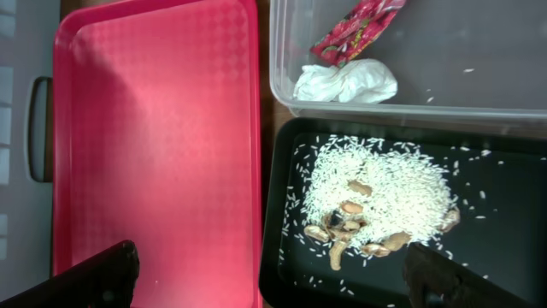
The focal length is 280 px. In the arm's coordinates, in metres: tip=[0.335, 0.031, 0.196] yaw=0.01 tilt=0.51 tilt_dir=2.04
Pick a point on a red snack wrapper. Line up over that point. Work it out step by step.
Red snack wrapper: pixel (365, 22)
Spot straight below the gripper: (318, 192)
Error right in the image ~ 0.045 m
Error up in the image ~ 0.161 m
Image right, in the arm's axes = (cos(yaw), sin(yaw)) = (cos(0.01), sin(0.01)) = (1.000, 0.010)
Image up, in the arm's axes = (-sin(yaw), cos(yaw)) = (-0.010, 1.000)
Move = error right * image right + error up * image up = 0.045 * (1.000, 0.010) + 0.161 * (-0.010, 1.000) = (0.043, 0.161) m
Target = tip + move = (0.335, 0.031) + (0.043, 0.161) = (0.378, 0.192) m
Distance to move = sqrt(0.043**2 + 0.161**2) = 0.167 m
Lined up before the move (within 0.02 m)? 0.167 >= 0.02, so no
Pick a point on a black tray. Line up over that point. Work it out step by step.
Black tray: pixel (497, 243)
Spot straight below the gripper: (318, 192)
Error right in the image ~ 0.161 m
Error up in the image ~ -0.041 m
Image right, in the arm's axes = (cos(yaw), sin(yaw)) = (cos(0.01), sin(0.01)) = (1.000, 0.010)
Image up, in the arm's axes = (-sin(yaw), cos(yaw)) = (-0.010, 1.000)
Move = error right * image right + error up * image up = 0.161 * (1.000, 0.010) + (-0.041) * (-0.010, 1.000) = (0.161, -0.039) m
Target = tip + move = (0.335, 0.031) + (0.161, -0.039) = (0.496, -0.008) m
Distance to move = sqrt(0.161**2 + (-0.039)**2) = 0.166 m
Lined up before the move (within 0.02 m)? 0.166 >= 0.02, so no
